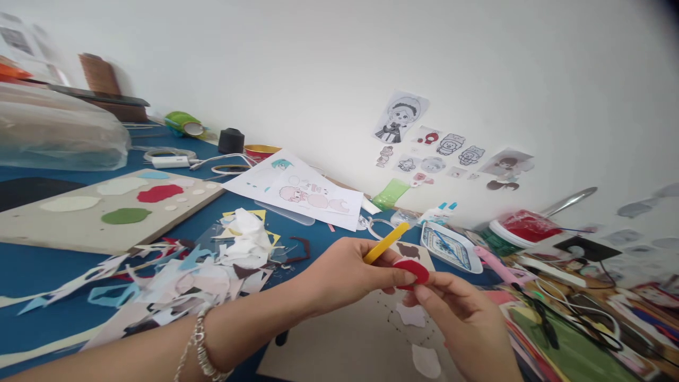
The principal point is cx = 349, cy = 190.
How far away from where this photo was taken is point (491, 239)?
0.561m

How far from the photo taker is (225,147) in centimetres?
51.1

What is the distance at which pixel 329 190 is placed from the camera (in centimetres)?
48.7

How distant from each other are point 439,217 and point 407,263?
0.374 m

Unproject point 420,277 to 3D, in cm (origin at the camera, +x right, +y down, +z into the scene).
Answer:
(7.2, 11.7, 17.1)

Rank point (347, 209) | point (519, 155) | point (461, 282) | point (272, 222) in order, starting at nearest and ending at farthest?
point (461, 282)
point (272, 222)
point (347, 209)
point (519, 155)

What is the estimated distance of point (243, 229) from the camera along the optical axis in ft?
0.870

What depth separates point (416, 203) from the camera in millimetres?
640

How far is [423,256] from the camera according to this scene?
1.150 ft

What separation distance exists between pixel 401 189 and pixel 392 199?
47 mm

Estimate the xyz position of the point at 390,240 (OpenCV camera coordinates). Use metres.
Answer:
(0.043, 0.071, 0.178)

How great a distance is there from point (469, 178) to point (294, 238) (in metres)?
0.571

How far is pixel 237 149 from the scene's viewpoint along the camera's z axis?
0.530m

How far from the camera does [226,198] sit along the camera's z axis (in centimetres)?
33.1

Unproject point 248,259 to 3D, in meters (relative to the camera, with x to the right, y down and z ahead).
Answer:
(-0.134, 0.122, 0.224)

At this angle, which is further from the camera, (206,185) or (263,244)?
(206,185)

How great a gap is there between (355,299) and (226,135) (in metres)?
0.621

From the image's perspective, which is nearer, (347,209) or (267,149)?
(347,209)

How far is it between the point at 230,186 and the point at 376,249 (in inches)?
13.14

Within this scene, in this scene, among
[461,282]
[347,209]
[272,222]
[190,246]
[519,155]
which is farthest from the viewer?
[519,155]

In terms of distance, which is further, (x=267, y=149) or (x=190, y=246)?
(x=267, y=149)

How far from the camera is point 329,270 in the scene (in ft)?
0.489

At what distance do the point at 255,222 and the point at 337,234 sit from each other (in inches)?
6.13
